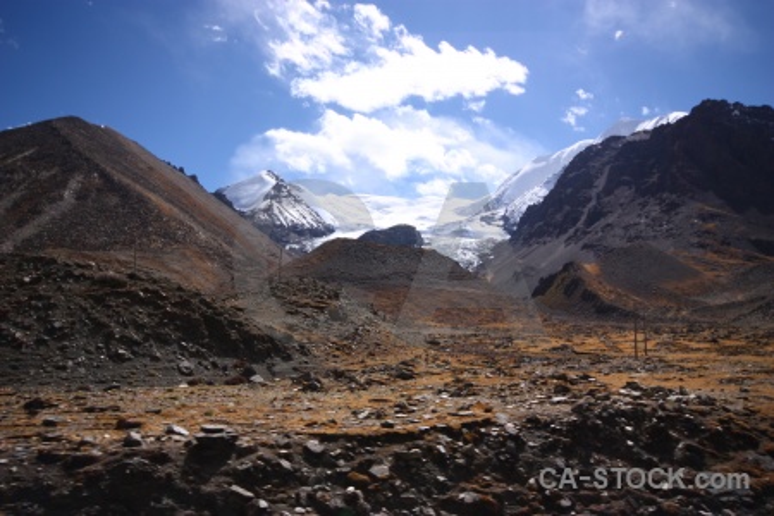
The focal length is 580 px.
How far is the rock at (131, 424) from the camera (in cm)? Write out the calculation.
Edge pixels: (115, 422), (142, 426)
Physical size ≈ 38.3 cm
Size in pixels = √((142 − 115)² + (426 − 422)²) = 27 px
Depth = focal length × physical size / size in pixels = 580 × 38.3 / 27 = 822.7 cm
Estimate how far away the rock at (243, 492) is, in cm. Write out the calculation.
Edge pixels: (229, 486), (254, 499)
Physical size ≈ 33.2 cm
Size in pixels = √((254 − 229)² + (499 − 486)²) = 28 px
Depth = focal length × physical size / size in pixels = 580 × 33.2 / 28 = 687.7 cm
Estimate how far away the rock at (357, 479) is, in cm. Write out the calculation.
Edge pixels: (347, 475), (371, 484)
Physical size ≈ 32.9 cm
Size in pixels = √((371 − 347)² + (484 − 475)²) = 26 px
Depth = focal length × physical size / size in pixels = 580 × 32.9 / 26 = 733.9 cm
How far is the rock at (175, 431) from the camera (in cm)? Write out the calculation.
Edge pixels: (164, 430), (190, 433)
Physical size ≈ 35.0 cm
Size in pixels = √((190 − 164)² + (433 − 430)²) = 26 px
Depth = focal length × physical size / size in pixels = 580 × 35.0 / 26 = 780.8 cm
